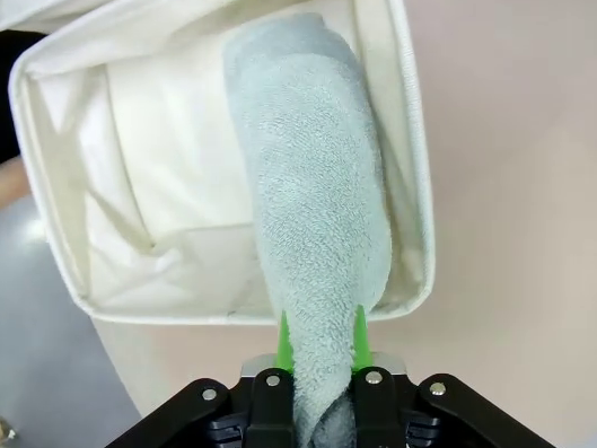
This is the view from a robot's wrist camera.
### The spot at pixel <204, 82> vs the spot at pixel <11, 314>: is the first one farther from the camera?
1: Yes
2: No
2

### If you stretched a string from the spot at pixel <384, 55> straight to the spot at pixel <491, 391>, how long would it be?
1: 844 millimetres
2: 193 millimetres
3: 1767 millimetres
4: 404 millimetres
4

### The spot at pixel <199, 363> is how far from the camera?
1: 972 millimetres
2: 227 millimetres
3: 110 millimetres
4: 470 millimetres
4

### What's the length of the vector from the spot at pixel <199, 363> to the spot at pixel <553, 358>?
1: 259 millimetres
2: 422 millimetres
2

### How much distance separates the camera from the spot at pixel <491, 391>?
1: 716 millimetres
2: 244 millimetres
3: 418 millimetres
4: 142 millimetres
3

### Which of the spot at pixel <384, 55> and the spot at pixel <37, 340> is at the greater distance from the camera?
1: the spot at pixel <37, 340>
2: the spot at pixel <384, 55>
1

